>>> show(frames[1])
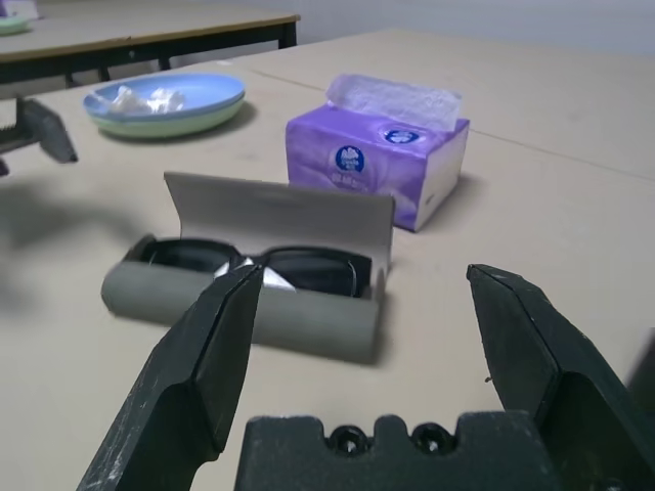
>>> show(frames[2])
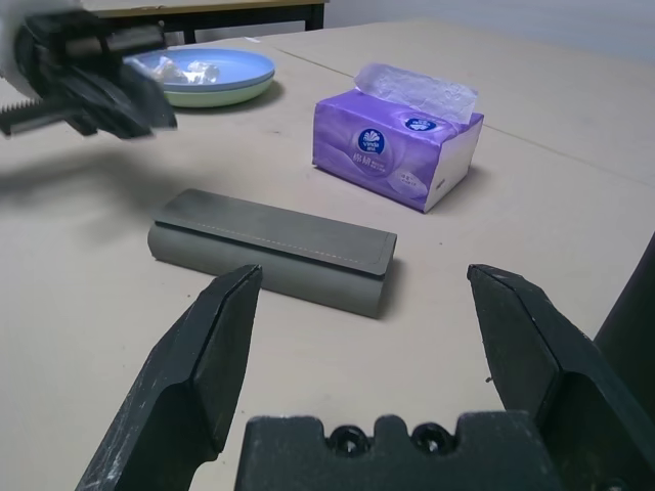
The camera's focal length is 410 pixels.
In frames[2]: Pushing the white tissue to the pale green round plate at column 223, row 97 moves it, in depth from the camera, farther
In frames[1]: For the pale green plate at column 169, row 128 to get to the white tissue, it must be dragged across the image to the right.
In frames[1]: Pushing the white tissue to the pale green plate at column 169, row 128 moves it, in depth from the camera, farther
